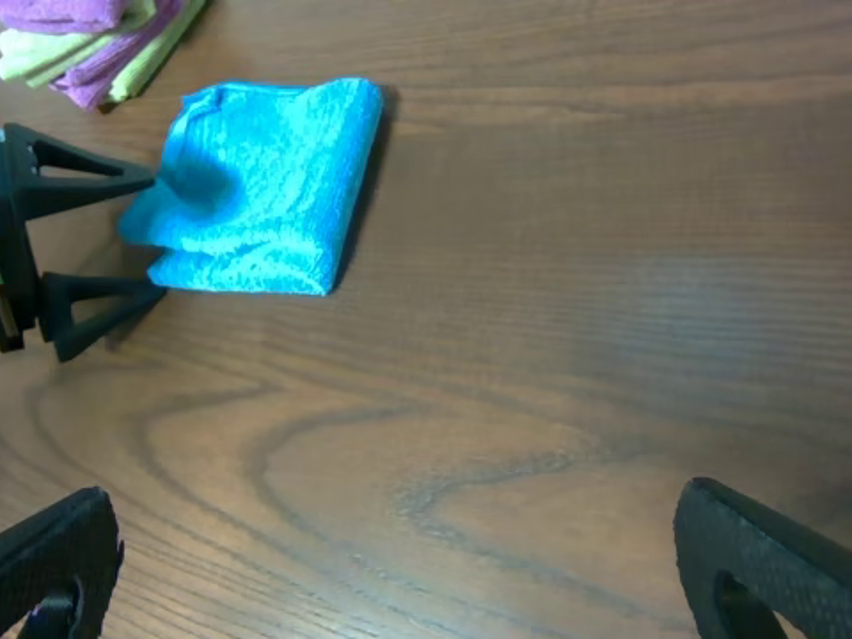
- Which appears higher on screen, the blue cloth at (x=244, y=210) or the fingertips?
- the blue cloth at (x=244, y=210)
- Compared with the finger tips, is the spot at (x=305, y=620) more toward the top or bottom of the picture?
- bottom
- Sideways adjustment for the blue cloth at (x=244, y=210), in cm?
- left: 9.0cm
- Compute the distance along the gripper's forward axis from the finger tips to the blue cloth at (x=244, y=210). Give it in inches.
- 11.3in
